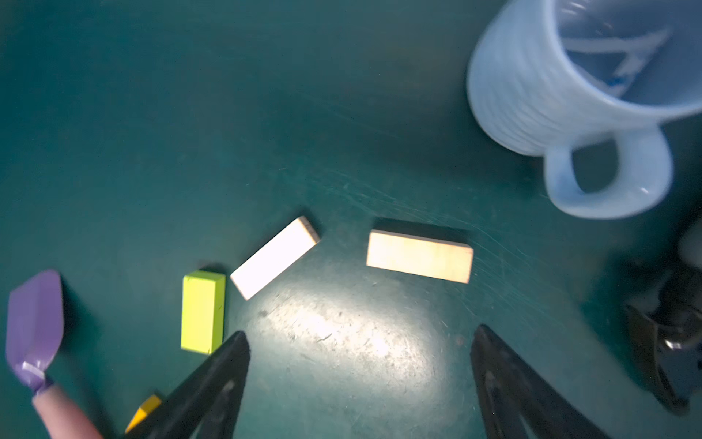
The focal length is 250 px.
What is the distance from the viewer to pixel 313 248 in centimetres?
20.9

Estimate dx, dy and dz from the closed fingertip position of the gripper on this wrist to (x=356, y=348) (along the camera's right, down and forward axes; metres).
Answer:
(0.004, 0.065, 0.113)

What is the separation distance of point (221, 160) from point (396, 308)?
190mm

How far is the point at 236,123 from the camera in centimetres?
21.3

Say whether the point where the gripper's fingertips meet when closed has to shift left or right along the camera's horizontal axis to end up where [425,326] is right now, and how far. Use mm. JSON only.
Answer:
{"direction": "right", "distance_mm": 60}

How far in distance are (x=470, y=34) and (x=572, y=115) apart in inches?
4.11

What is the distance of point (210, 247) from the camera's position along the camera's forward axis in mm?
222

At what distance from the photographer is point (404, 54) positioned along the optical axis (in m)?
0.19

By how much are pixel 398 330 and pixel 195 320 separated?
172mm

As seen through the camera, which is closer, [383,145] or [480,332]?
[480,332]

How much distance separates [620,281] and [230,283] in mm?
307

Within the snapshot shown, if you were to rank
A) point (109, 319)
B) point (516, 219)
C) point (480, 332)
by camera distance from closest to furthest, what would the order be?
point (480, 332)
point (516, 219)
point (109, 319)

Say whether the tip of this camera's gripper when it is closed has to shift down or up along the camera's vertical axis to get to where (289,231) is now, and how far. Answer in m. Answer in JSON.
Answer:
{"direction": "up", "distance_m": 0.028}

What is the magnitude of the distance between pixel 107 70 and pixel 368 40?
243 mm

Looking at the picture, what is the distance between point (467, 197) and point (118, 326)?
0.34m

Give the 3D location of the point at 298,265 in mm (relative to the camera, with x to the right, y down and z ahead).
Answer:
(-47, 52, 212)

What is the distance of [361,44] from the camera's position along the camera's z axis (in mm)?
195

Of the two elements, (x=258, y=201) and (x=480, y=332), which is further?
(x=258, y=201)

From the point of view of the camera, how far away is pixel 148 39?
8.68 inches

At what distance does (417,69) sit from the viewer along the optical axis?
190mm

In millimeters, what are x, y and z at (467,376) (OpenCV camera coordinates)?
(90, 130, 195)

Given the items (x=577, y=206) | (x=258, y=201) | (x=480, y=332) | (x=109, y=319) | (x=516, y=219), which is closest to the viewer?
(x=480, y=332)

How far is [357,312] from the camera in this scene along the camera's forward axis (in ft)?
0.67

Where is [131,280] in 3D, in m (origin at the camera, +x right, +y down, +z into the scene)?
(-0.211, 0.071, 0.235)

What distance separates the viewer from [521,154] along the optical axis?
18.3 cm

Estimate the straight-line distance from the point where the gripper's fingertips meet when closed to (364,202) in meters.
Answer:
0.12

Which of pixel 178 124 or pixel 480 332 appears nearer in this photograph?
pixel 480 332
